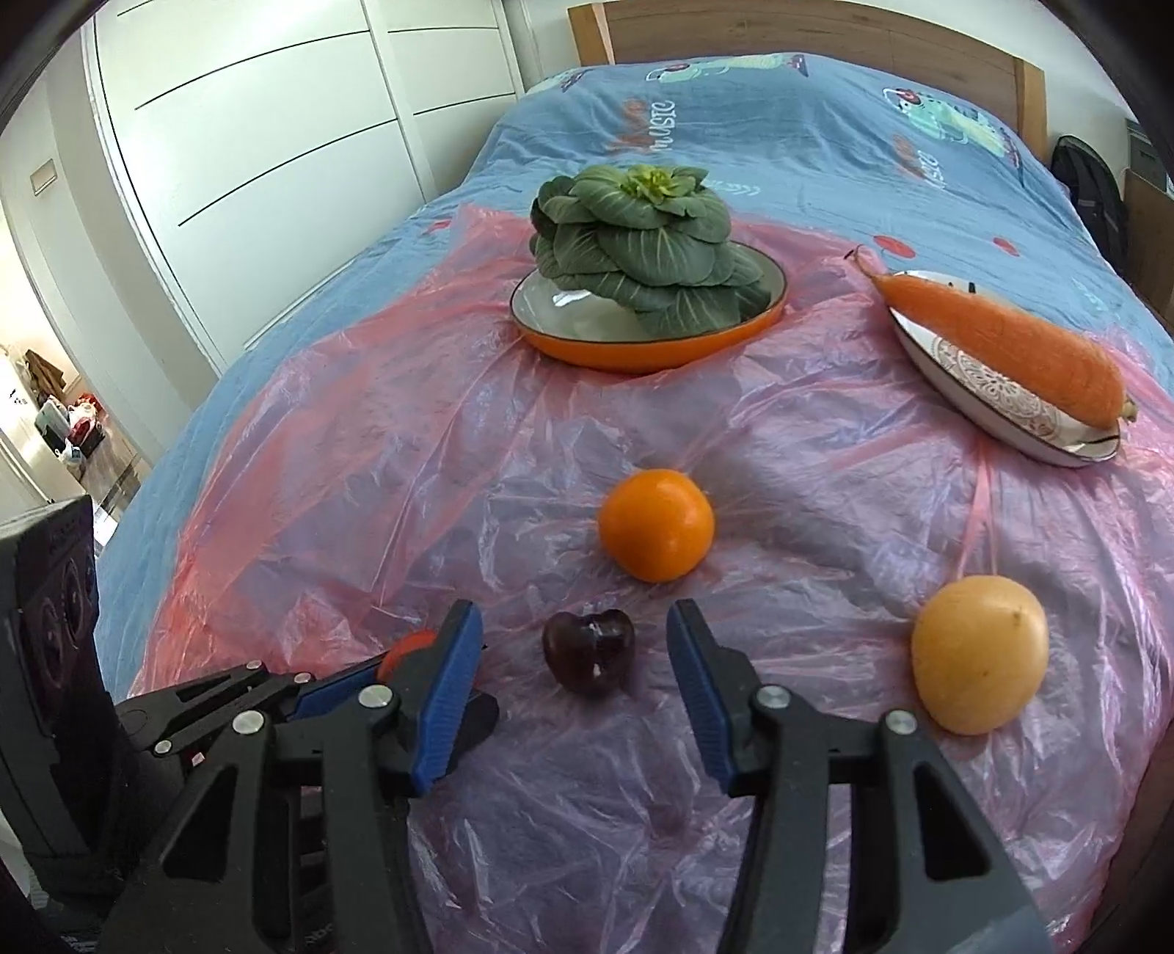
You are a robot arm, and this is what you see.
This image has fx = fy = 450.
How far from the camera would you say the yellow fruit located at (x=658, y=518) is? 0.140 meters.
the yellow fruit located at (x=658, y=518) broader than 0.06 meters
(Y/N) N.
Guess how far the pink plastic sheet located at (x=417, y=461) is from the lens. 0.193 meters.
